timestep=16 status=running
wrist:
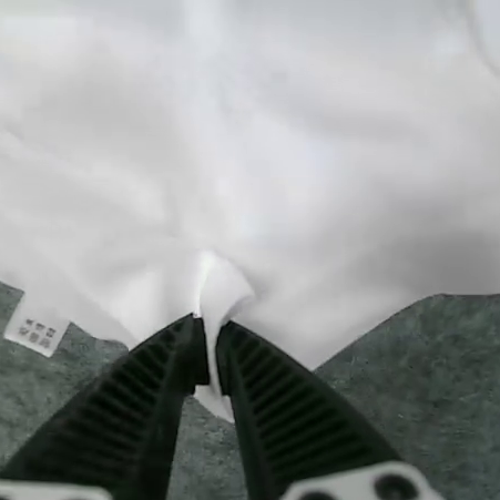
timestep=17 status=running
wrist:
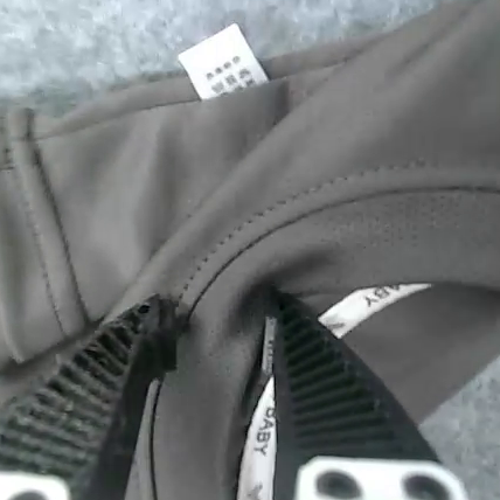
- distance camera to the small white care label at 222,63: 13.1 cm
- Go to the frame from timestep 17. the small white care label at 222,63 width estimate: 1.6 cm
